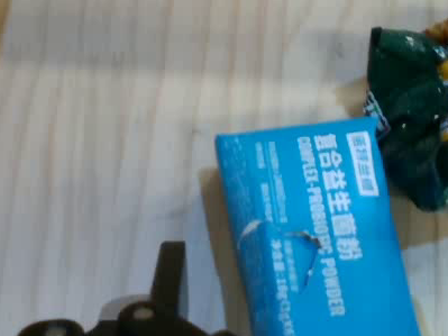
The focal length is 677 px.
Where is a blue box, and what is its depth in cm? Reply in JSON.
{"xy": [322, 232], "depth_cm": 20.9}
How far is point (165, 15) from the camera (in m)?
0.295
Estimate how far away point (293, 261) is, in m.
0.206
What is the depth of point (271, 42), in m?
0.287
